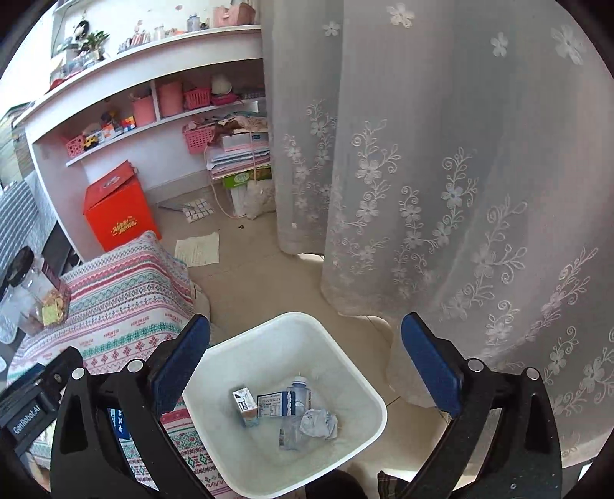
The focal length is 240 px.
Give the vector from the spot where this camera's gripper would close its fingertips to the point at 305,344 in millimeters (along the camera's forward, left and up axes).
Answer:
(242, 4, -119)

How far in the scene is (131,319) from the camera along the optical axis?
0.31 meters

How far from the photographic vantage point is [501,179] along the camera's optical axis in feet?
0.55

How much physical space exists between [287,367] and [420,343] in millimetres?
405

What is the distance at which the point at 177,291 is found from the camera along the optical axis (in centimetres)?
45.4

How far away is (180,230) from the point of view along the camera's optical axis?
90.1cm

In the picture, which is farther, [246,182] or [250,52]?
[246,182]

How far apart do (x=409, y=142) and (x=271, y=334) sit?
341 millimetres

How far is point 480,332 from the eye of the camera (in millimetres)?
211

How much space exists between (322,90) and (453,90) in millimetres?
297

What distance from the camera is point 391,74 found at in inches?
8.94

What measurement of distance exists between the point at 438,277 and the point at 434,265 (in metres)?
0.03

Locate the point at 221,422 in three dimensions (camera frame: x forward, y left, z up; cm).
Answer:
(29.8, 14.3, -28.6)

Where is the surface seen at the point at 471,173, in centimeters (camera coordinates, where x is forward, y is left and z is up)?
(25.6, -22.5, 10.6)

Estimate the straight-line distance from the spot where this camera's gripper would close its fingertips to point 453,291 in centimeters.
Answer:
22.6

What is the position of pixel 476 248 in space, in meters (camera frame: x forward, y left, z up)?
(0.214, -0.187, 0.002)

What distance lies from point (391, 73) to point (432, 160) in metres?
0.14

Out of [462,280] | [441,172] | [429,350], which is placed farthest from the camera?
[441,172]

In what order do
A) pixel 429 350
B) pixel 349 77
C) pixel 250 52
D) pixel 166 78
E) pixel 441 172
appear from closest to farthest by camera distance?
pixel 429 350 → pixel 349 77 → pixel 441 172 → pixel 250 52 → pixel 166 78

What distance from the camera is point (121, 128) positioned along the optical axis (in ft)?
2.11

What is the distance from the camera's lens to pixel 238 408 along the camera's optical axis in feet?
1.35

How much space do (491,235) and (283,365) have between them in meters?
0.40

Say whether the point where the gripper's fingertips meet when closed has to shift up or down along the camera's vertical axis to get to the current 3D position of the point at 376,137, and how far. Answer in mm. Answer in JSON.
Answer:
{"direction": "up", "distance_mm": 194}

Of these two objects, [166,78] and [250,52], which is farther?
[166,78]

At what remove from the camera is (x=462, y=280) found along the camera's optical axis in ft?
0.78

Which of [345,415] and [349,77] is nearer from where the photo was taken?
[349,77]

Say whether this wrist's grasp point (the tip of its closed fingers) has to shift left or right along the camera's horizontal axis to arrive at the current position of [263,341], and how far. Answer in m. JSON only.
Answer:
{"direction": "left", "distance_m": 0.066}
